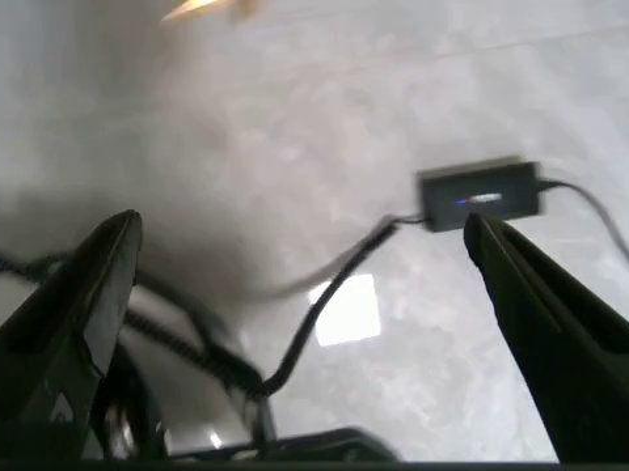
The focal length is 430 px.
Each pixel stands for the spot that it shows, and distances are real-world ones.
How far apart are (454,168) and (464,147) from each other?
0.135 feet

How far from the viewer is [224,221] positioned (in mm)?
750

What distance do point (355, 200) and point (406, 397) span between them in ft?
1.238

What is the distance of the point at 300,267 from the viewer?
773 mm

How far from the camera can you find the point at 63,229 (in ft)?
2.358

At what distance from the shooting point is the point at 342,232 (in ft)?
2.548

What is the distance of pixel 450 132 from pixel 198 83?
17.68 inches

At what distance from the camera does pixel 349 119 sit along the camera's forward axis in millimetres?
761

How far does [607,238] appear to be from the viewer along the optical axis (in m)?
0.837

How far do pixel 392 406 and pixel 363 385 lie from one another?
0.224 feet

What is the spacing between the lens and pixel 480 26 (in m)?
0.775

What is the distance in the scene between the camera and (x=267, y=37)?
28.83 inches

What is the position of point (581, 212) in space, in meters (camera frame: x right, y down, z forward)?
(0.480, -0.042, 0.826)

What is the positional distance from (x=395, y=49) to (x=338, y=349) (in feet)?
1.788

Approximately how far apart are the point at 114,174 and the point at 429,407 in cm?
71.2

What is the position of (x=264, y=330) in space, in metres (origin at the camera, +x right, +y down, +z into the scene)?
(-0.093, 0.172, 0.774)

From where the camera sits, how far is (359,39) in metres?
0.752

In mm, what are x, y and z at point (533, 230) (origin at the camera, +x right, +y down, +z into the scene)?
(393, -8, 815)
